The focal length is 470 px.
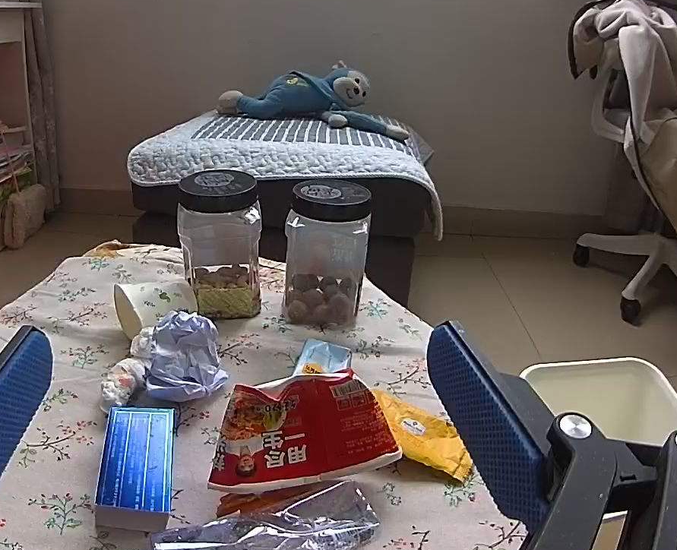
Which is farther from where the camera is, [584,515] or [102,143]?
[102,143]

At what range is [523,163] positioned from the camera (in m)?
1.435

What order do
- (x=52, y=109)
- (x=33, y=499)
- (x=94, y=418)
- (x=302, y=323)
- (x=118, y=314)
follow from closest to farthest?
(x=33, y=499) → (x=94, y=418) → (x=118, y=314) → (x=302, y=323) → (x=52, y=109)

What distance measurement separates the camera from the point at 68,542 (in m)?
0.272

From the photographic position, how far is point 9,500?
28.5cm

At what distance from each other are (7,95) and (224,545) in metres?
1.498

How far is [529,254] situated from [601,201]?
407mm

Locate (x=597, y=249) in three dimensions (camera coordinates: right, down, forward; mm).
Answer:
(846, -47, 1352)

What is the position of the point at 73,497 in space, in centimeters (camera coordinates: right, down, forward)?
(-20.1, 19.3, 30.8)

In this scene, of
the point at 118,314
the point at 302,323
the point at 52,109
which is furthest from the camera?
the point at 52,109

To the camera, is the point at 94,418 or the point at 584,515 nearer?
the point at 584,515

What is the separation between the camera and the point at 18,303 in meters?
0.533

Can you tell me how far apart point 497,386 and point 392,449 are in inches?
11.14

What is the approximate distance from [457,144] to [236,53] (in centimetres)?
73.2

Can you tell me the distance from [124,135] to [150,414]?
1255mm

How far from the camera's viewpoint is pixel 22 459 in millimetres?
325

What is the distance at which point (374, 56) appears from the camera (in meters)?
1.264

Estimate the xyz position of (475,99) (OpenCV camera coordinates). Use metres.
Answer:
(0.440, -0.514, 1.334)

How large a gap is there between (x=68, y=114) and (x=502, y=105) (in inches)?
56.01

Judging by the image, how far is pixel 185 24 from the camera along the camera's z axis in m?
1.190

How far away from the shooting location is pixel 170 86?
127.8cm

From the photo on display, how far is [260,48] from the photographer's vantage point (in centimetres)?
124.0

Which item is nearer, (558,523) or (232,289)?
(558,523)
